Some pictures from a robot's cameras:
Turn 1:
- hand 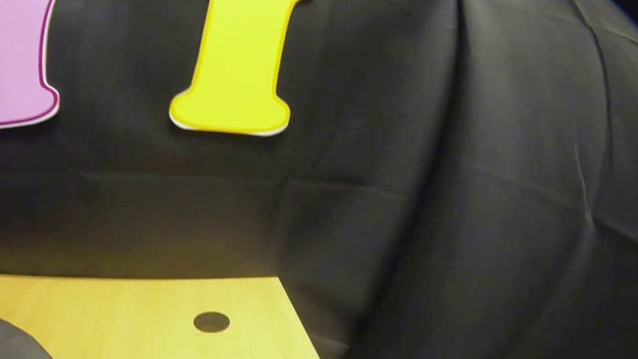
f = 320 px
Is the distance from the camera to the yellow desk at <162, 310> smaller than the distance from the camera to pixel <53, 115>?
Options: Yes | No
No
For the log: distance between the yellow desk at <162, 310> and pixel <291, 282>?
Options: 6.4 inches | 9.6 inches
9.6 inches
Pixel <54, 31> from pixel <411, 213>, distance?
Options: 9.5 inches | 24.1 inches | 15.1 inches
24.1 inches
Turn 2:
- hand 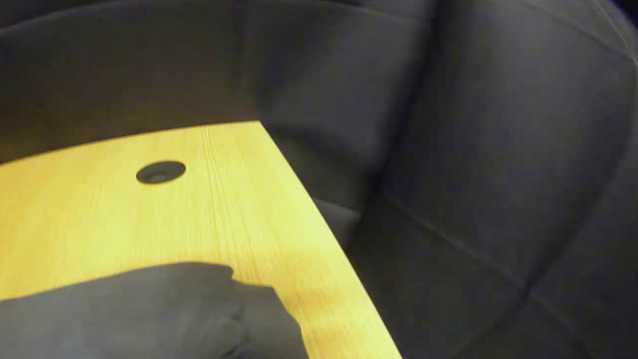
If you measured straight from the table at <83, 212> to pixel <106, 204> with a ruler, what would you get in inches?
0.9 inches.
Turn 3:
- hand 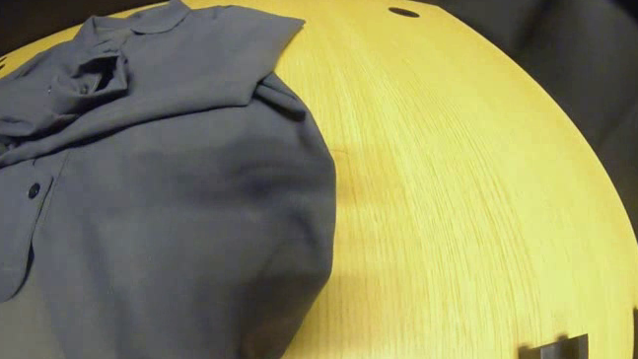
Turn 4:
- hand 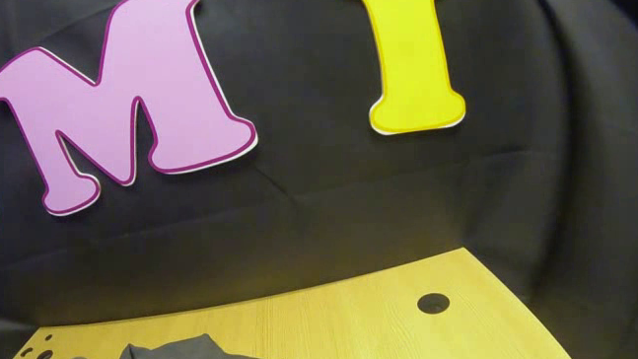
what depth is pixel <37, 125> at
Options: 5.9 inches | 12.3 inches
12.3 inches
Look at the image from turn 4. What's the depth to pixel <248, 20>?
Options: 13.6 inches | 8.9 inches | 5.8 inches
13.6 inches
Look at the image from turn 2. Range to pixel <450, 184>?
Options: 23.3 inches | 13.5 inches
13.5 inches
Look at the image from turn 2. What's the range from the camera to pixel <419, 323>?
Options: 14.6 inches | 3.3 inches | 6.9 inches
14.6 inches
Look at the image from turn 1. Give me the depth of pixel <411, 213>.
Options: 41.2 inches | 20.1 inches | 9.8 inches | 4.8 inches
20.1 inches
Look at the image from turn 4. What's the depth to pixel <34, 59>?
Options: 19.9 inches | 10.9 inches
10.9 inches
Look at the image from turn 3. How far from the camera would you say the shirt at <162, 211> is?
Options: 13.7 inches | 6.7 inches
6.7 inches
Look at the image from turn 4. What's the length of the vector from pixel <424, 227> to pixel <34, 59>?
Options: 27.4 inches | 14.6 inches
27.4 inches
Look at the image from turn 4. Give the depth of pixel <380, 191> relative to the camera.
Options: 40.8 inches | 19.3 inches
19.3 inches
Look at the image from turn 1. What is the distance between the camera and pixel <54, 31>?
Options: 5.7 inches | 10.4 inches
10.4 inches
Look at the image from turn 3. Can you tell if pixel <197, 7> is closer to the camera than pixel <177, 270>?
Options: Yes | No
No
